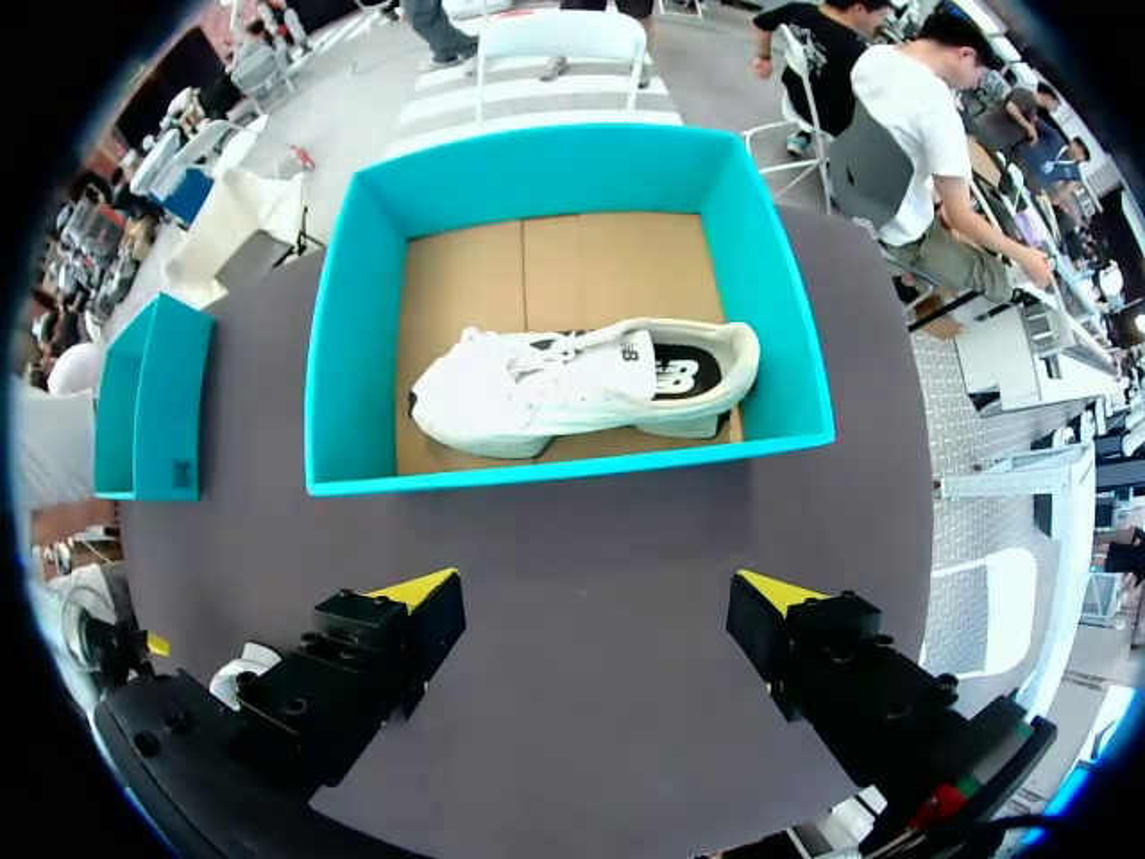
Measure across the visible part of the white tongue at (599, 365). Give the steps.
Actual size ≈ 6.1 cm
Endpoints: (568, 365), (653, 365)
Size in pixels = 653 - 568 = 85 px
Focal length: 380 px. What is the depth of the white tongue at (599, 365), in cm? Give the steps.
Depth = focal length * actual size / size in pixels = 380 * 6.1 / 85 = 27.3 cm
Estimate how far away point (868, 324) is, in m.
0.39
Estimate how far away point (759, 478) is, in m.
0.36
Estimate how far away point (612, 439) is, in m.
0.36
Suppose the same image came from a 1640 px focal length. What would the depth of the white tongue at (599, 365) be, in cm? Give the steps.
Depth = focal length * actual size / size in pixels = 1640 * 6.1 / 85 = 117.7 cm
